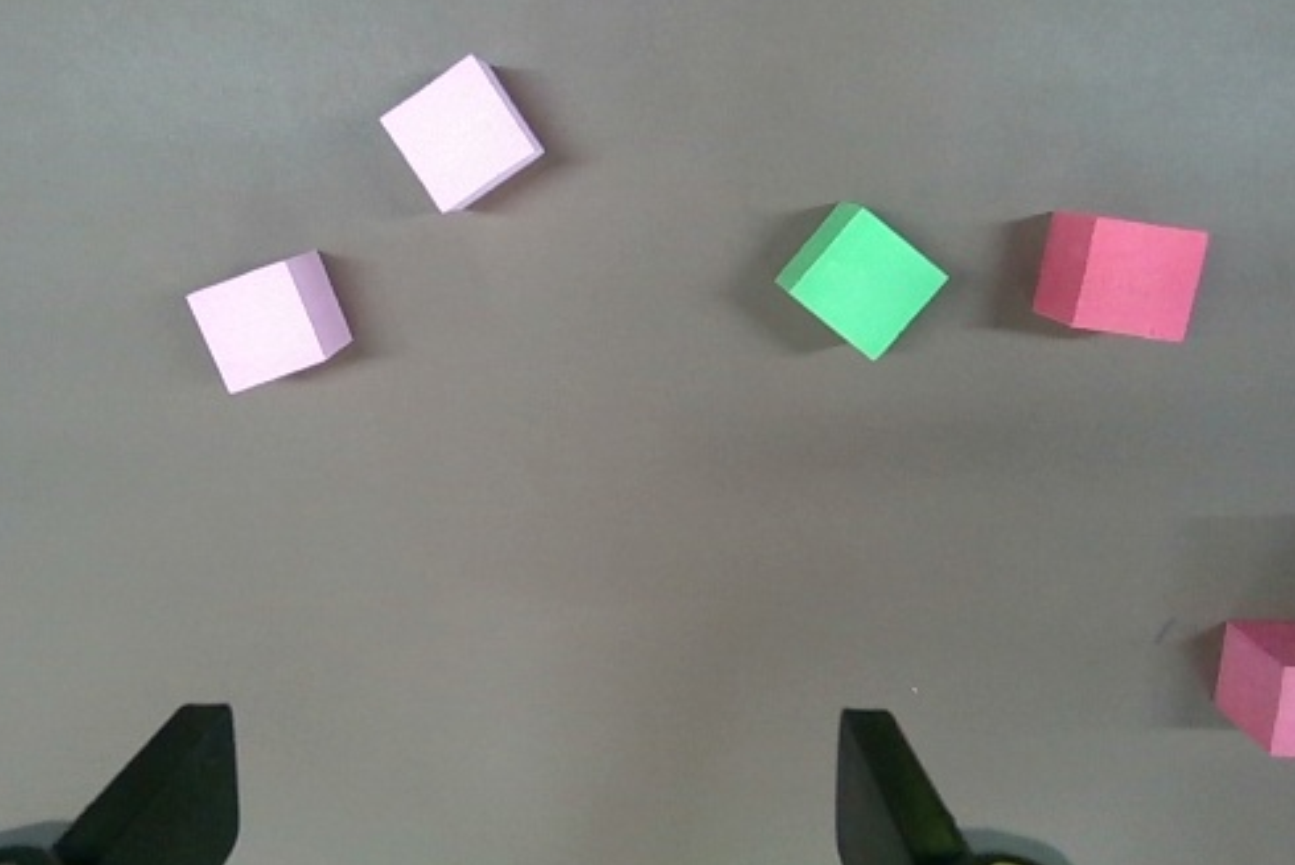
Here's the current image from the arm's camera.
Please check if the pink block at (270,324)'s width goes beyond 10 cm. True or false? False
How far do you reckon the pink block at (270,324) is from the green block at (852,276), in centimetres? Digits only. 32.0
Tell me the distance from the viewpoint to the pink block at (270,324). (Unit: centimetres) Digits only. 56.8
